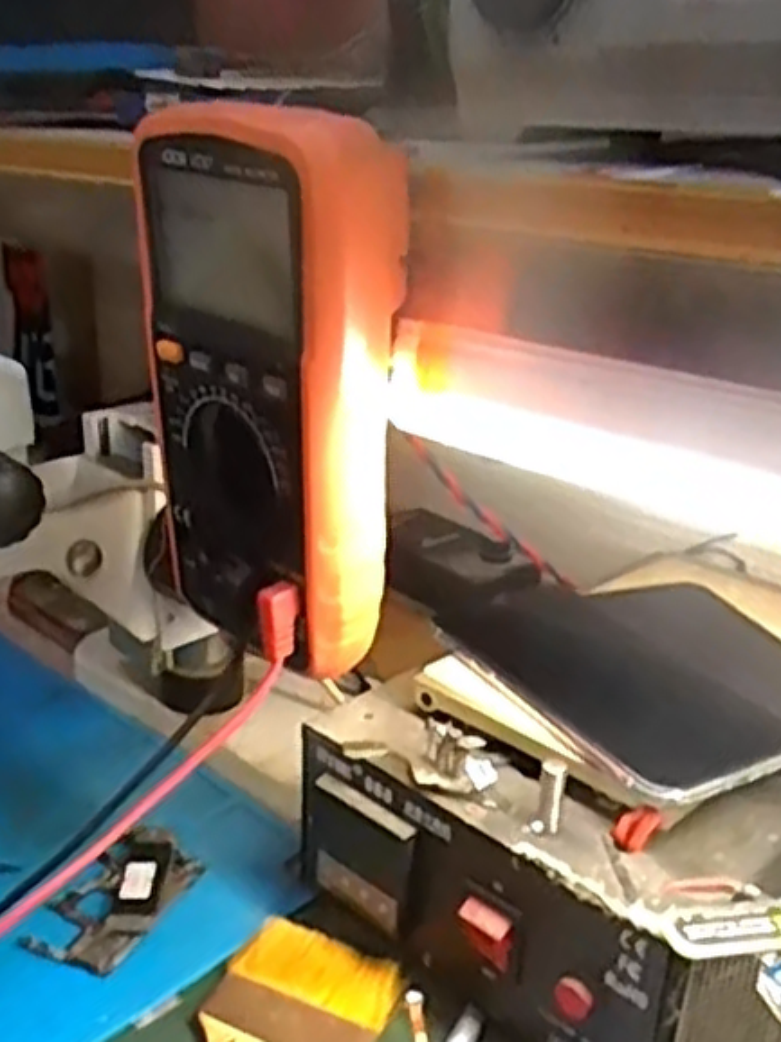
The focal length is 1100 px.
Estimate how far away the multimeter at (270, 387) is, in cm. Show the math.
Endpoints: (299, 107), (299, 671)
True size: about 18.5 cm
Apparent size = 671 - 107 = 564 px
Distance from the camera = focal length * true size / apparent size = 1100 * 18.5 / 564 = 36.1 cm
